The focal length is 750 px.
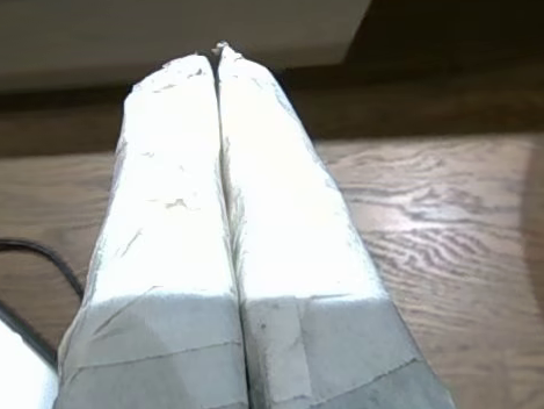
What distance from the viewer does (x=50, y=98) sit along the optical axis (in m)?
0.86

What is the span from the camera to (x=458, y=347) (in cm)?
85.9

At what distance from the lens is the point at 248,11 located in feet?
2.32

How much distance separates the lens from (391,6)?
91.9 centimetres

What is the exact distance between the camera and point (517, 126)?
907mm

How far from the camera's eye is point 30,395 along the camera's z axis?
1.893 ft

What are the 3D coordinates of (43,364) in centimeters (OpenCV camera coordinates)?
(-18.2, 12.7, 58.7)

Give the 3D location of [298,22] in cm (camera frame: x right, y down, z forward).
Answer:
(2.5, -18.2, 74.7)

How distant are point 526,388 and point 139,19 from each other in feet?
1.83

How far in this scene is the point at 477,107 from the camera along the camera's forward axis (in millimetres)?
907

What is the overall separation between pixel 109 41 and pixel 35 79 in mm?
135

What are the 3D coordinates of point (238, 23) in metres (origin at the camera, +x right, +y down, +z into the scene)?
(-0.034, -0.178, 0.729)

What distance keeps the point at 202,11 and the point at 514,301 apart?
467mm

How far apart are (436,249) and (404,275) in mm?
48

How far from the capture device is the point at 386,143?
89.1 cm

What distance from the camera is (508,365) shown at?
0.86 metres

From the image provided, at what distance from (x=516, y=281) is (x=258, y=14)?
0.41 metres

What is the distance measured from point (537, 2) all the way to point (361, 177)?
307 mm
